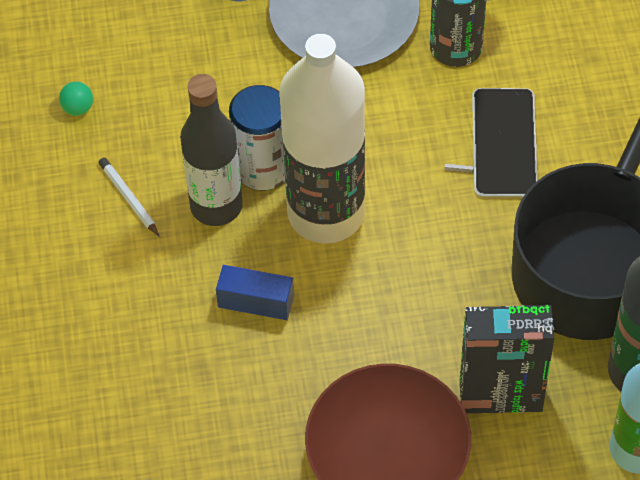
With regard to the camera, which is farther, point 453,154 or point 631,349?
point 453,154

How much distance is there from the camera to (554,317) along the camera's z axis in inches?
86.87

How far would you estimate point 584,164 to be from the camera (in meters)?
2.232

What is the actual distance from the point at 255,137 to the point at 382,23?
294 millimetres

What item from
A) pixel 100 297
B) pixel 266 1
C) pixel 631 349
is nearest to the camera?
pixel 631 349

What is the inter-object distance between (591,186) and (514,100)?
0.566 feet

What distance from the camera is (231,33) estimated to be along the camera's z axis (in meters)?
2.451

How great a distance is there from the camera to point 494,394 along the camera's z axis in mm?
2147

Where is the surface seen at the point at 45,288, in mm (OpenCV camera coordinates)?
(-304, 54, 2276)

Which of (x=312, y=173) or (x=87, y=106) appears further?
(x=87, y=106)

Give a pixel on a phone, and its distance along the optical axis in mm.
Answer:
(504, 142), 2353 mm

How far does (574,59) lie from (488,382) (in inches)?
19.04

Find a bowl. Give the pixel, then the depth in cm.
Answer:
[388, 427], 217.5 cm

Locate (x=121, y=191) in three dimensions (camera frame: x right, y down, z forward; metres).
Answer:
(-0.225, -0.055, 2.330)

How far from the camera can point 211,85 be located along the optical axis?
6.988 feet

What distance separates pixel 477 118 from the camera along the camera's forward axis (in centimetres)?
237.1

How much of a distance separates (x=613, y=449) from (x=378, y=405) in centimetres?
25.1

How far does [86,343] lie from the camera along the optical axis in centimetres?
223.9

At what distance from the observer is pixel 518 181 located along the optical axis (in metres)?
2.325
